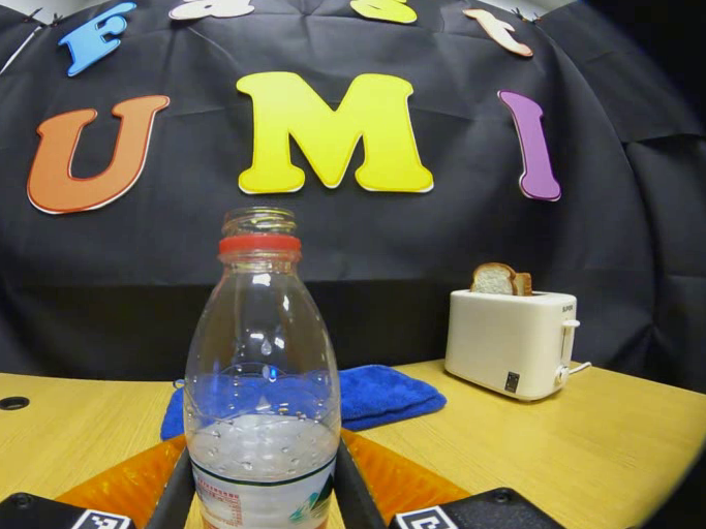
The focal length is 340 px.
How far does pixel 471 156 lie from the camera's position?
0.60 metres

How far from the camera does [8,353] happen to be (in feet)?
1.10

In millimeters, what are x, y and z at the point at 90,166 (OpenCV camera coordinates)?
(-433, -216, 419)

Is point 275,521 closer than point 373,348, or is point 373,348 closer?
point 275,521

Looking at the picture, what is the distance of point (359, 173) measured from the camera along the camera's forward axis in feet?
1.75

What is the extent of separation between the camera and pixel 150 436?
24.6 cm

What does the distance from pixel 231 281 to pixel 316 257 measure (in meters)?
0.39

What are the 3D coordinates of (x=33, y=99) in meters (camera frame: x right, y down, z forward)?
(-0.656, -0.478, 0.388)

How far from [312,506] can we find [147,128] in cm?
62.9

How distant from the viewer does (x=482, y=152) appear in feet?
2.00

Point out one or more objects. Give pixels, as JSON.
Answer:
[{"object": "water bottle", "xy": [261, 409]}]

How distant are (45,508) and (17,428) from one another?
0.34 meters

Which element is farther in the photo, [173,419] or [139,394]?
[139,394]

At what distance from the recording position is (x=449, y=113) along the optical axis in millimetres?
612

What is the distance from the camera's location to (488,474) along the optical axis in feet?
0.72

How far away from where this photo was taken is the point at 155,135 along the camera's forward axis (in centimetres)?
46.0

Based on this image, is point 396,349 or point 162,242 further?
point 396,349

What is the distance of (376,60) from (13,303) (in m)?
0.90
